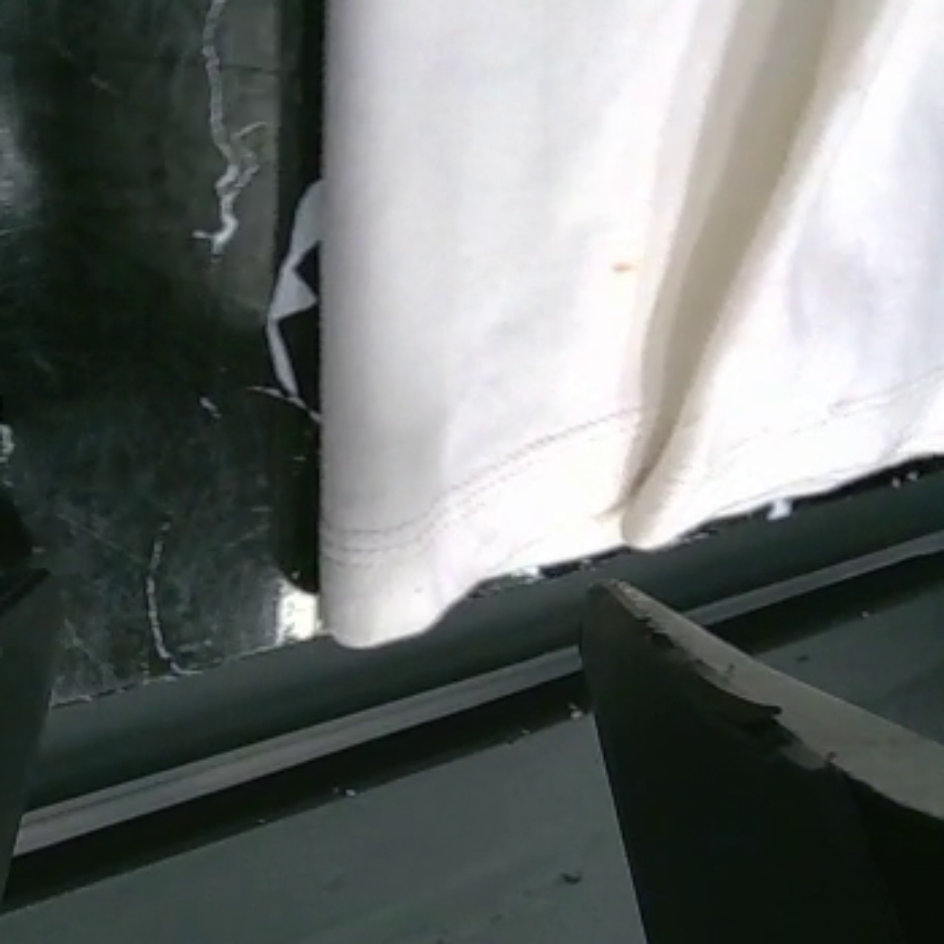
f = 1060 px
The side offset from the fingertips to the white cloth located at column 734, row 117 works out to 6.7 centimeters right.
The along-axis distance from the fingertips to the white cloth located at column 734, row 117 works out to 7.3 centimeters.
